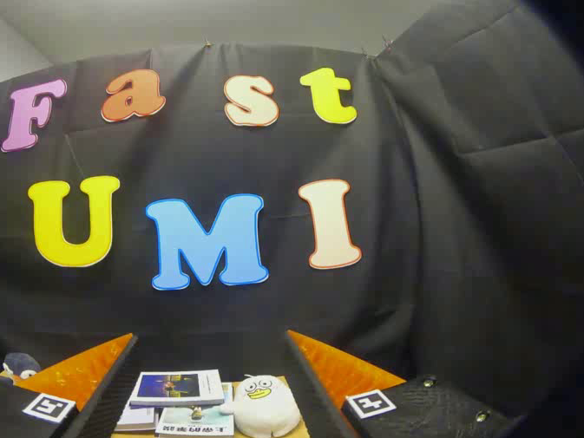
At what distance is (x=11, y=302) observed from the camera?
57.9 centimetres

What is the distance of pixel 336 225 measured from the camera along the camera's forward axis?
3.017 feet

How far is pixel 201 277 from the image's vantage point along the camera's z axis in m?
0.803

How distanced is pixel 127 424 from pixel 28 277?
65.8 centimetres

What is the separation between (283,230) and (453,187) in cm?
60.0

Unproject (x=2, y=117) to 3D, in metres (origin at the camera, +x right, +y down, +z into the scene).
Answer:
(-1.118, -0.516, 0.626)

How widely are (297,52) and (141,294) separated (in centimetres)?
125.2

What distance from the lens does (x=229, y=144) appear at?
2.894 feet

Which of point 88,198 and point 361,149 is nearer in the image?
point 88,198

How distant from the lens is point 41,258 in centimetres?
64.7

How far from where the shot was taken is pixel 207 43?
95.7cm

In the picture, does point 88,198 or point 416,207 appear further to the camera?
point 416,207

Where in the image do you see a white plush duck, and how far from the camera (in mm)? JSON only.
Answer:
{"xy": [265, 407], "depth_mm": 476}

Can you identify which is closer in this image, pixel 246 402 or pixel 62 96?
pixel 246 402

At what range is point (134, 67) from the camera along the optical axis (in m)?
0.843

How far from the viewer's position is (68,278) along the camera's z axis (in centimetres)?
67.6

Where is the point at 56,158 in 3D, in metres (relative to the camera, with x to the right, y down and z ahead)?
(-0.775, -0.254, 0.704)

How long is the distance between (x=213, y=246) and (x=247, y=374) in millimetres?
517

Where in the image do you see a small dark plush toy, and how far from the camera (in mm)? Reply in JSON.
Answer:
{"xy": [19, 366], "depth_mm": 328}
